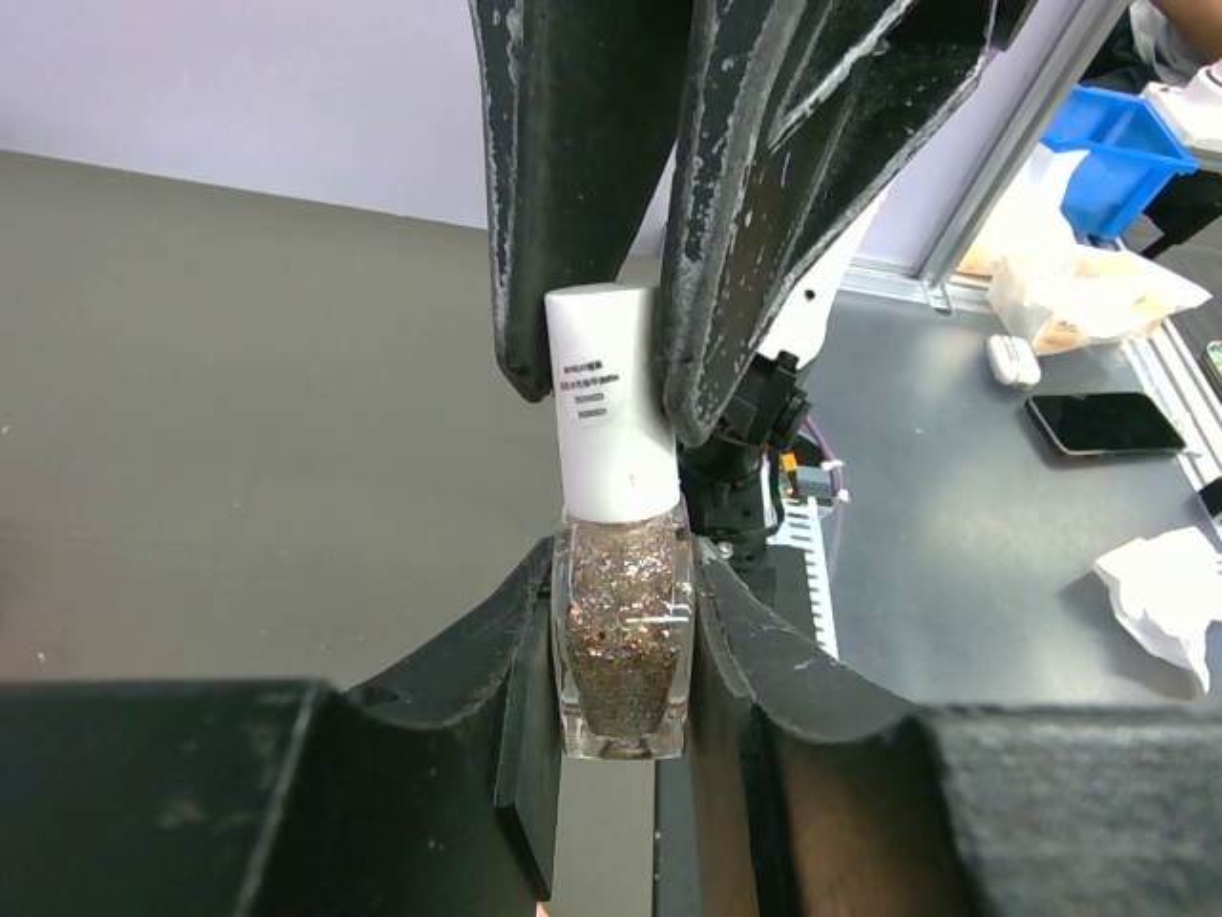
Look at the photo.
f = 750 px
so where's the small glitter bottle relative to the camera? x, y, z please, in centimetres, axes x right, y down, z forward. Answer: 0.0, 1.5, 10.4
